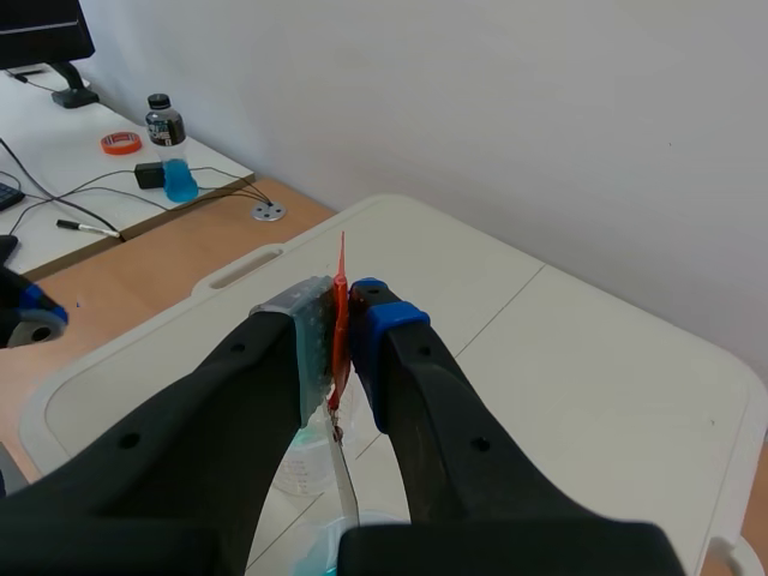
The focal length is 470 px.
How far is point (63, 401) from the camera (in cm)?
42.1
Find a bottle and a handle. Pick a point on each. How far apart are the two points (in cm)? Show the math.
Bottle: at (166, 131), depth: about 94.3 cm
Handle: at (246, 264), depth: about 58.9 cm
Offset in the image plane: about 39.6 cm
Depth offset = 94.3 - 58.9 = 35.4 cm
Distance = sqrt(offset in the image plane^2 + depth offset^2) = sqrt(39.6^2 + 35.4^2) = 53.1 cm
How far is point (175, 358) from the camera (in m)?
0.467
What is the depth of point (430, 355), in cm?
9.0
